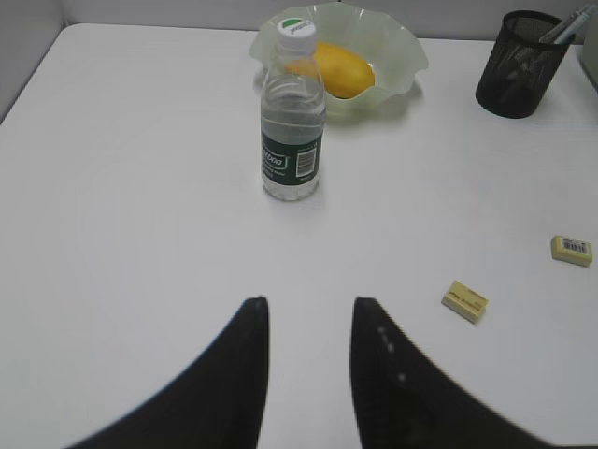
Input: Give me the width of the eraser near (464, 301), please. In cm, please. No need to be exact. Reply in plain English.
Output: The true width of the eraser near (464, 301) is 2 cm.
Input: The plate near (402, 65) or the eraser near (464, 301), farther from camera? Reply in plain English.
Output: In terms of distance to the camera, between the plate near (402, 65) and the eraser near (464, 301) the larger belongs to the plate.
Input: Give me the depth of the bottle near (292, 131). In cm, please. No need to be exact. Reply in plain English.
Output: Along the camera's viewing axis, the bottle near (292, 131) is 40 cm out.
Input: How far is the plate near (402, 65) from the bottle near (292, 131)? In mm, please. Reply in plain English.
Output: The vector from the plate near (402, 65) to the bottle near (292, 131) has a length of 274 mm.
